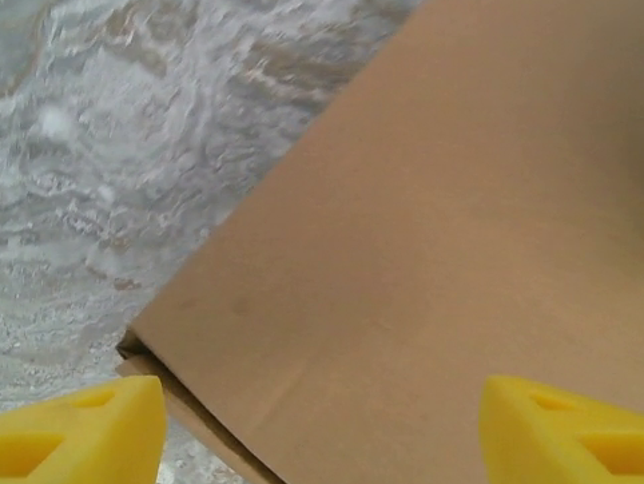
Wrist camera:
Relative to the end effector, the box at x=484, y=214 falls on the right.
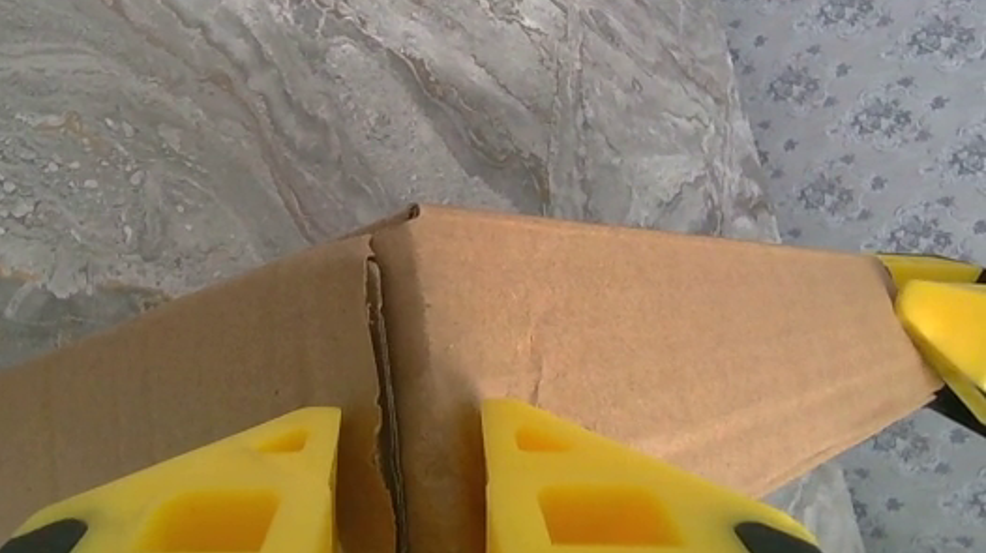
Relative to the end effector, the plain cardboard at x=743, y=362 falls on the right.
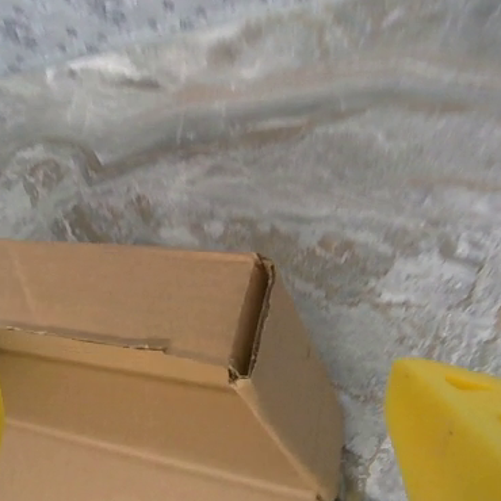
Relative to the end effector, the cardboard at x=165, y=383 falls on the left.
